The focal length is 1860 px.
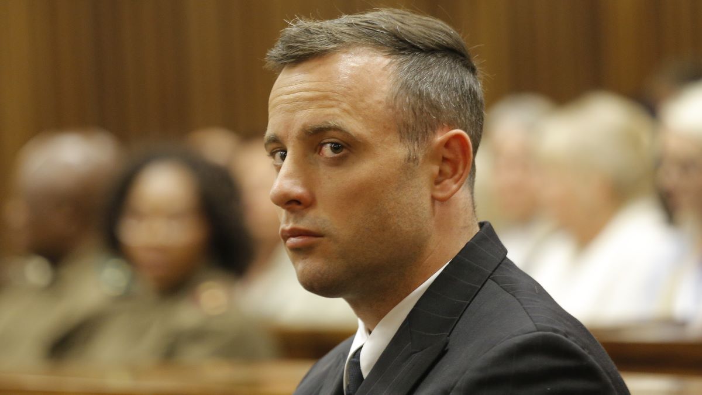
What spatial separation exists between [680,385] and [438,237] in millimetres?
1447

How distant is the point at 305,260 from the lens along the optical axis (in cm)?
294

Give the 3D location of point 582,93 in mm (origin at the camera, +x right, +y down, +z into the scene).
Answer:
(1524, -682, 12227)

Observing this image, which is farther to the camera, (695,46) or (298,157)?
(695,46)

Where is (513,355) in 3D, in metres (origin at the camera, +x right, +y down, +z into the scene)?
(0.21, 0.21, 2.44)

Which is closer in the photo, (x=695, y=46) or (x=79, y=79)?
(x=695, y=46)

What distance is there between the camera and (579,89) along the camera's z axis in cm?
1232

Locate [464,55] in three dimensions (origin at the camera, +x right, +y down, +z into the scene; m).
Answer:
(0.19, -0.24, 3.16)

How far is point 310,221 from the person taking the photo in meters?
2.93

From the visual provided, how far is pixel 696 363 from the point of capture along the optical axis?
17.4 feet

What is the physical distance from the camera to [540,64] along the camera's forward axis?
41.2ft

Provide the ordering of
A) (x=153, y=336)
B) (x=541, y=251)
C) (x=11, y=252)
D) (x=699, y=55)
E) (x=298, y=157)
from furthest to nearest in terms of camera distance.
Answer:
(x=11, y=252), (x=699, y=55), (x=541, y=251), (x=153, y=336), (x=298, y=157)

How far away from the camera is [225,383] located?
513cm

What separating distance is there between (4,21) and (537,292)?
13.1m

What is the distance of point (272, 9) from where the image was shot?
47.7ft

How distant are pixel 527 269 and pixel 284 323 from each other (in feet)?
5.15

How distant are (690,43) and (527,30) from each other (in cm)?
144

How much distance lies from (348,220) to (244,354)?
12.1ft

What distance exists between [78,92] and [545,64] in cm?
463

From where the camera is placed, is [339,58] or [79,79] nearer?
[339,58]

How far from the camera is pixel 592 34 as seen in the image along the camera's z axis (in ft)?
40.0

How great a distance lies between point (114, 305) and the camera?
7426mm

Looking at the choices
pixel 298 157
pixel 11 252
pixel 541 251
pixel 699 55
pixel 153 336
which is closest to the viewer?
pixel 298 157
